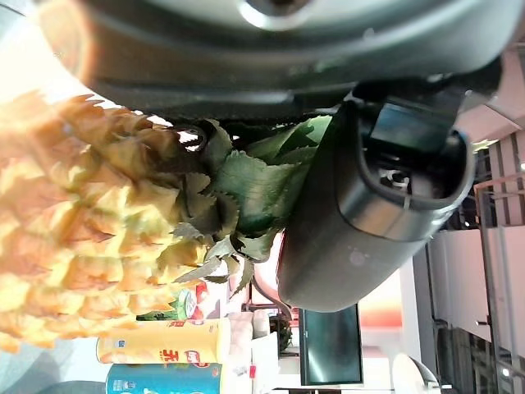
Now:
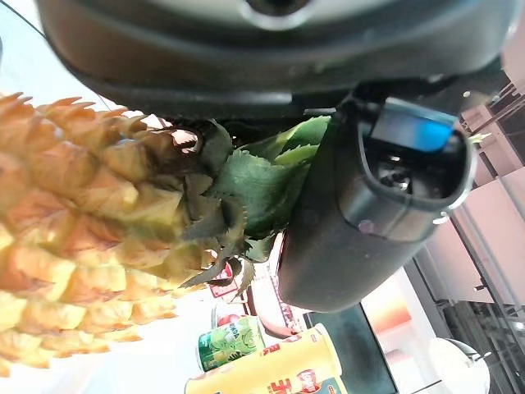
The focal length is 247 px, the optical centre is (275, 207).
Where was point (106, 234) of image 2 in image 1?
moved
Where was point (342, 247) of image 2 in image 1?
on the gripper
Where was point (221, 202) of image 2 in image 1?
moved
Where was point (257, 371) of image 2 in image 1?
[156, 336]
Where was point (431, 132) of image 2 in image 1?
moved
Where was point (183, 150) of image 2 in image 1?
moved
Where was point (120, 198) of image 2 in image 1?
moved
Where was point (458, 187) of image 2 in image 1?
on the gripper
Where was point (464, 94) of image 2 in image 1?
on the gripper
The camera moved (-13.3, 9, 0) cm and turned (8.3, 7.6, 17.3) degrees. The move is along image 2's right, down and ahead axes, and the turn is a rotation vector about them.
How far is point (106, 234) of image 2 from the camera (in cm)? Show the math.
In image 1: it moved, so can't triangulate
Depth ~ 7.7 cm
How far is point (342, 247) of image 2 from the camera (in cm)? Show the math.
In image 1: it moves with the camera, so can't triangulate
Depth ~ 6.6 cm
